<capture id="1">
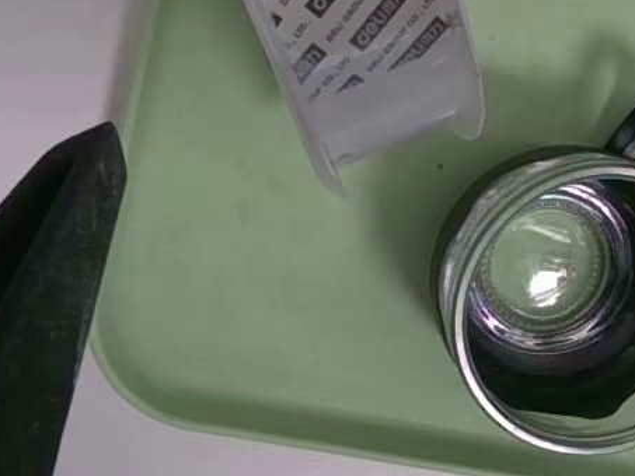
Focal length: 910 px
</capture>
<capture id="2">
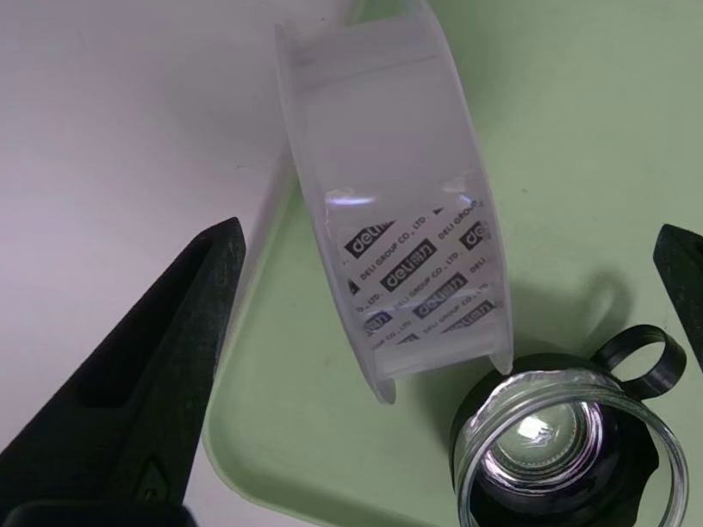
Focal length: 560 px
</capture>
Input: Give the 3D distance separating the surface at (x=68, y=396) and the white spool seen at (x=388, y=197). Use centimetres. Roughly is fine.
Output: 6 cm
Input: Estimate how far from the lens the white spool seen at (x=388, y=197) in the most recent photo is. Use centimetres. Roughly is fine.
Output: 11 cm
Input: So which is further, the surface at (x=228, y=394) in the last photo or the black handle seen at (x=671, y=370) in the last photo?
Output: The surface at (x=228, y=394) in the last photo
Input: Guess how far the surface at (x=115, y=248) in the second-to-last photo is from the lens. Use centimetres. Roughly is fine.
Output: 26 cm
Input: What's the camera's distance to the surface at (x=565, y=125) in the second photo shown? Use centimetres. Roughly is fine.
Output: 20 cm
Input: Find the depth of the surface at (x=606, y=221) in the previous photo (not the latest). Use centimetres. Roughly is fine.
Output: 26 cm
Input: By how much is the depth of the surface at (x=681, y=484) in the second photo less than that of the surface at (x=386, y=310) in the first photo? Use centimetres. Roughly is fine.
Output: 10 cm
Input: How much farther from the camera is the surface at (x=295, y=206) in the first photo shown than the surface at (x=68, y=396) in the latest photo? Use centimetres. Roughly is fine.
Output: 18 cm
